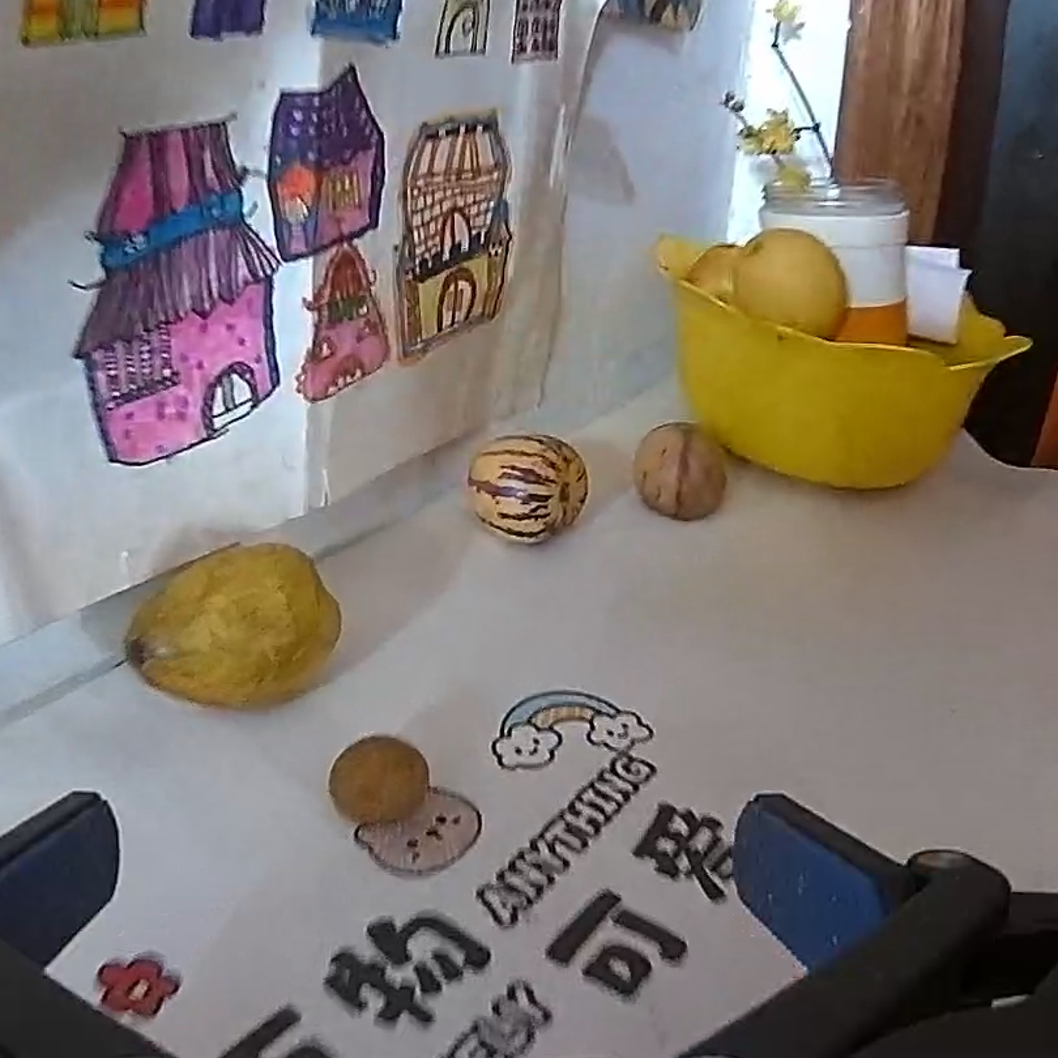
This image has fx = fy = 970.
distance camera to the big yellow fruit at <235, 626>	30 centimeters
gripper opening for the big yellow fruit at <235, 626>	7 centimeters
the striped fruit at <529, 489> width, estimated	6 centimeters
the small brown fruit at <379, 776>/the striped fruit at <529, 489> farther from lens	The striped fruit
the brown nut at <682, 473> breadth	5 centimeters
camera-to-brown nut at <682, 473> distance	45 centimeters
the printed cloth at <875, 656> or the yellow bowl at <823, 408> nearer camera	The printed cloth
